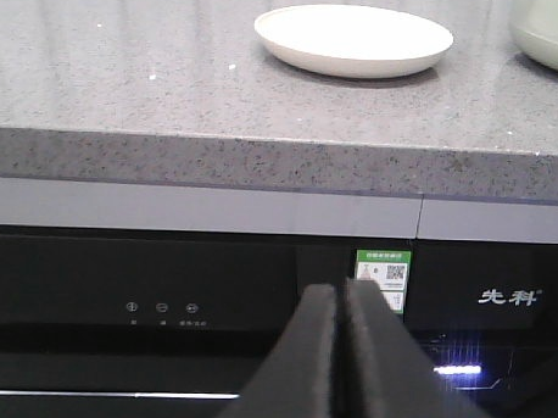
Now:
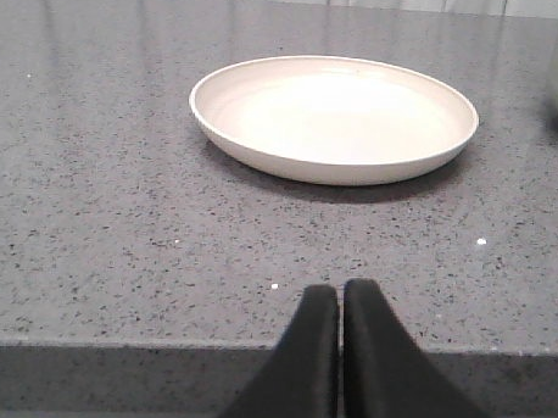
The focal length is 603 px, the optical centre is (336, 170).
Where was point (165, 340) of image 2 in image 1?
[258, 137]
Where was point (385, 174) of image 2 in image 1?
[386, 68]
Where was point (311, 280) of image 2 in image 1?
[339, 119]
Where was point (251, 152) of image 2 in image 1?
[299, 53]
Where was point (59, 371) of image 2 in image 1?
[197, 153]
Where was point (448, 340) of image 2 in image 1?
[419, 143]
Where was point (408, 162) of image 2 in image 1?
[402, 59]
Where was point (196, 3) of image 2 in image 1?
out of view
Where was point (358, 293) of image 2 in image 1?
on the gripper
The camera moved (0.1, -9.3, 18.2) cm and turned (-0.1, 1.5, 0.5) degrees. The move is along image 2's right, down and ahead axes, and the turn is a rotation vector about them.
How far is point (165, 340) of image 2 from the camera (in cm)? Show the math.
Same point in image 1: (258, 137)
Lens distortion: small
Corrected for the turn = (258, 137) rotated by (0.1, -1.5, -0.5) degrees = (242, 137)
Disparity in y = 137 - 340 = -203 px
Pixels from centre = 137 - 170 = -33 px
Depth = (focal length * move down - pixels from centre * move ahead) / disparity = (603 * (-9.3) - (-33) * 18.2) / (-203) = (-5607.9 - (-600.6)) / (-203) = -5007.3 / (-203) = 24.7 cm
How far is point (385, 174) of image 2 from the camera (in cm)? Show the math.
Same point in image 1: (386, 68)
Lens distortion: small
Corrected for the turn = (386, 68) rotated by (0.1, -1.5, -0.5) degrees = (369, 67)
Disparity in y = 67 - 174 = -107 px
Pixels from centre = 67 - 170 = -103 px
Depth = (focal length * move down - pixels from centre * move ahead) / disparity = (603 * (-9.3) - (-103) * 18.2) / (-107) = (-5607.9 - (-1874.6)) / (-107) = -3733.3 / (-107) = 34.9 cm
